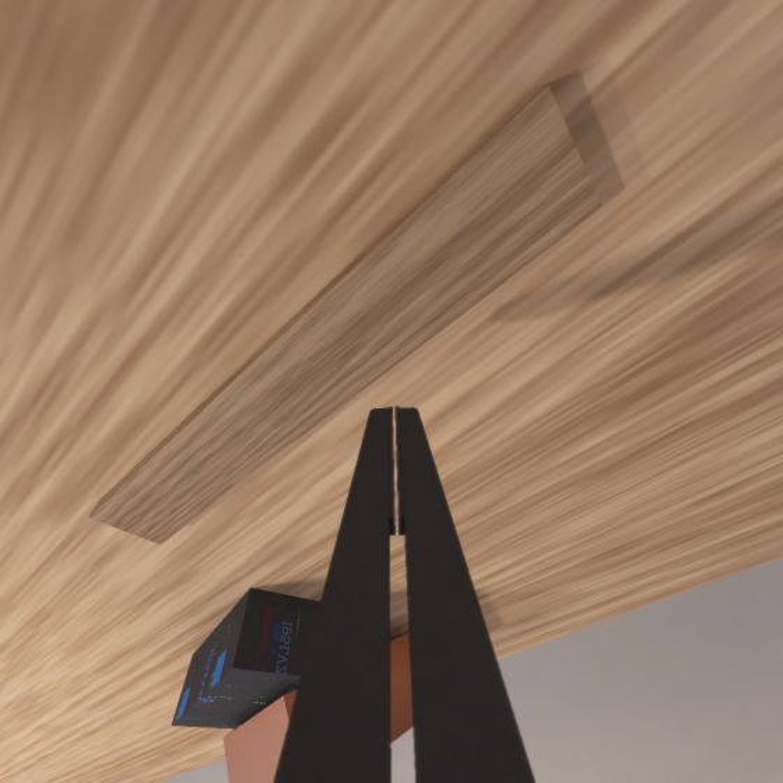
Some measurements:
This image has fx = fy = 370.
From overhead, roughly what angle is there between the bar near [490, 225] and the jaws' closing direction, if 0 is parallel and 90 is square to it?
39 degrees
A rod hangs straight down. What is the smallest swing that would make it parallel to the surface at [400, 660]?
0 degrees
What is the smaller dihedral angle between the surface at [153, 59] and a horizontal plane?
0 degrees
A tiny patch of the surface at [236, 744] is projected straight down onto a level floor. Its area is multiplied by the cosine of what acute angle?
65 degrees
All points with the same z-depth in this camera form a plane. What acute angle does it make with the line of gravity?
52 degrees
